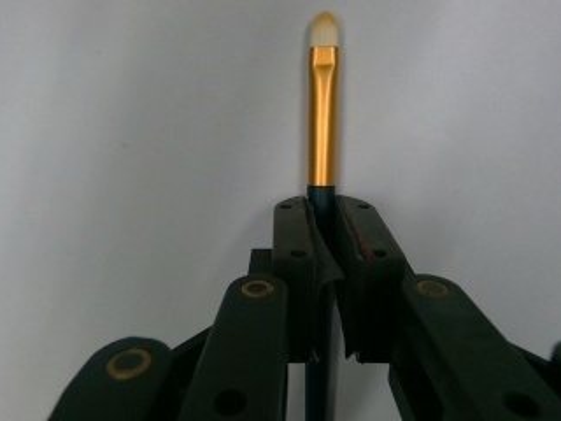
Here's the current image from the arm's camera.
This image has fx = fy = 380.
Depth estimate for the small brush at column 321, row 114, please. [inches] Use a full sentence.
From where the picture was taken, the small brush at column 321, row 114 is about 4.0 in away.
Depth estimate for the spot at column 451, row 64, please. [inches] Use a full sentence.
From where the picture was taken, the spot at column 451, row 64 is about 3.9 in away.
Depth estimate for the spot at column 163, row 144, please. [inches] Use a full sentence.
From where the picture was taken, the spot at column 163, row 144 is about 4.3 in away.
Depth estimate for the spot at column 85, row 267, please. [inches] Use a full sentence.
From where the picture was taken, the spot at column 85, row 267 is about 4.6 in away.
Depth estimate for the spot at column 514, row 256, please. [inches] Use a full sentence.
From where the picture was taken, the spot at column 514, row 256 is about 4.1 in away.
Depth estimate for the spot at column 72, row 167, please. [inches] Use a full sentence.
From where the picture was taken, the spot at column 72, row 167 is about 4.4 in away.
